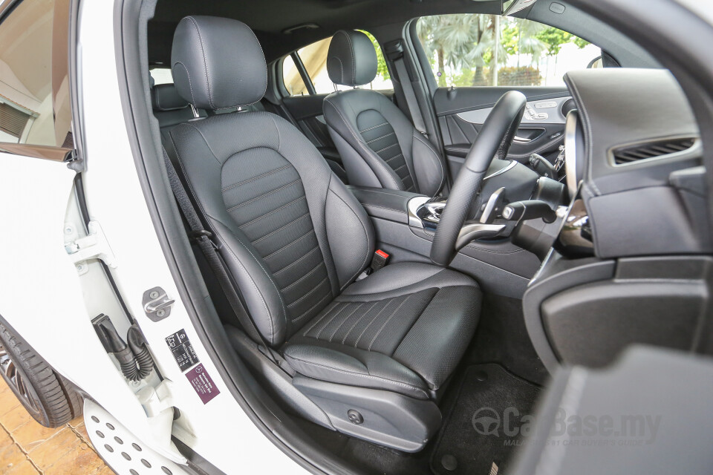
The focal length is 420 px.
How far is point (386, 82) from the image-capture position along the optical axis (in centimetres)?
271

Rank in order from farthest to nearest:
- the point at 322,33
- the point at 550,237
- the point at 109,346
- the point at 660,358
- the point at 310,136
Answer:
1. the point at 310,136
2. the point at 322,33
3. the point at 109,346
4. the point at 550,237
5. the point at 660,358

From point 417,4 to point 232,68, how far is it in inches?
59.4

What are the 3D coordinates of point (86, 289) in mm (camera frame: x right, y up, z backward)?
(-614, -119, -947)

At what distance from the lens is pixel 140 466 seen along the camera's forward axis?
1184mm

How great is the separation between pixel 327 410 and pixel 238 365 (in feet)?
0.83

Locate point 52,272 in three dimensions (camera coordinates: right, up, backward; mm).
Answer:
(-689, -78, -943)

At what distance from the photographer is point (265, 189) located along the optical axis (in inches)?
48.8

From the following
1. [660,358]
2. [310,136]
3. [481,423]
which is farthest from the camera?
[310,136]

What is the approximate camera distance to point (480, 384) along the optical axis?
1.41m

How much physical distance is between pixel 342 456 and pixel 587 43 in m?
2.07

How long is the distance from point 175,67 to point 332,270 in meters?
0.75

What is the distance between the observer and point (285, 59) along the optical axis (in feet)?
9.19

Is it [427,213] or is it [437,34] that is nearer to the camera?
[427,213]

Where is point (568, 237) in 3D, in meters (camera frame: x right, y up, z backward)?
(0.29, 0.00, -0.57)

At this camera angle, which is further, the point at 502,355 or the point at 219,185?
the point at 502,355

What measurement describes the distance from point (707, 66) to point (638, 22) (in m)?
0.08

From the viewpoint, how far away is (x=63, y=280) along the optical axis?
934 millimetres

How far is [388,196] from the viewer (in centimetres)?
170

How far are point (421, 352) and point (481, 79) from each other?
2.11 m

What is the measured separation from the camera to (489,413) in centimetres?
133

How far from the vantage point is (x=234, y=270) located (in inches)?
41.6

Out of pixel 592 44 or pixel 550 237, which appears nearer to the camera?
pixel 550 237
